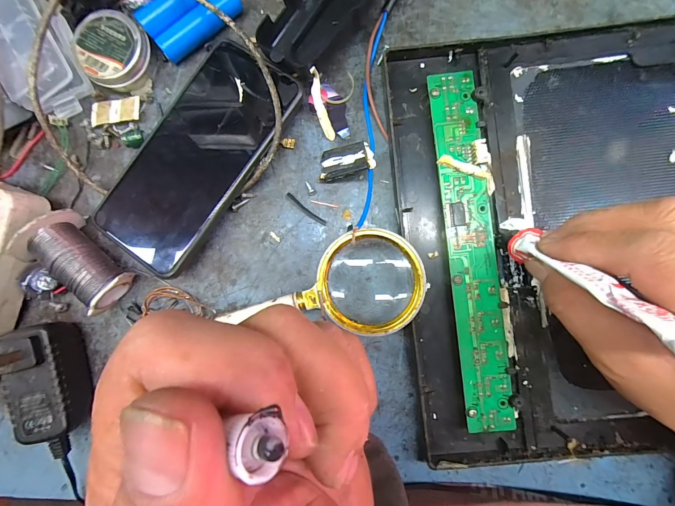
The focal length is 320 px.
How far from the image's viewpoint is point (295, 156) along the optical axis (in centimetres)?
23.0

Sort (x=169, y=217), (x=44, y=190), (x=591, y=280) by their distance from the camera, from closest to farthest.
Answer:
(x=591, y=280), (x=169, y=217), (x=44, y=190)

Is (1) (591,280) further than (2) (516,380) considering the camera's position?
No

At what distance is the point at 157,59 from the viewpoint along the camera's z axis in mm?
232

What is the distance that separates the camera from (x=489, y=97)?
8.66 inches

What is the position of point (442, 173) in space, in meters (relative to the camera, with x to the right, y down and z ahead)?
(0.070, -0.053, 0.211)

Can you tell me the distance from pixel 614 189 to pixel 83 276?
0.359m

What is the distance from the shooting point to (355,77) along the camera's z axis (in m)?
0.231

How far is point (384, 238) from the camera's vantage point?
0.203 meters

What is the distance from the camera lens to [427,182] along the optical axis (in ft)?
0.729

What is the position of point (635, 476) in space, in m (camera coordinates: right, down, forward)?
(0.201, 0.151, 0.218)

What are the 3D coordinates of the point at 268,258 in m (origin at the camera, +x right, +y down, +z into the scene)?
(-0.050, 0.004, 0.228)

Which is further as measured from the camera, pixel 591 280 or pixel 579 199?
pixel 579 199

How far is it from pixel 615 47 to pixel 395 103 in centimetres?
15.5

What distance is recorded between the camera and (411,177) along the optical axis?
22.3cm

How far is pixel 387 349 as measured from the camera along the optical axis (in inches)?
8.82

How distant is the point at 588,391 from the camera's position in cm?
21.4

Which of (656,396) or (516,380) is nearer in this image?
(656,396)

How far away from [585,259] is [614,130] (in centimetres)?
13.0

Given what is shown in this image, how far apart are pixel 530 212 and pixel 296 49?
201 mm

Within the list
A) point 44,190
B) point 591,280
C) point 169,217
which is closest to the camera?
point 591,280

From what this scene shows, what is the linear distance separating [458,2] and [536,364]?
0.864ft

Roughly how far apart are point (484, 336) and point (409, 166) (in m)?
0.125
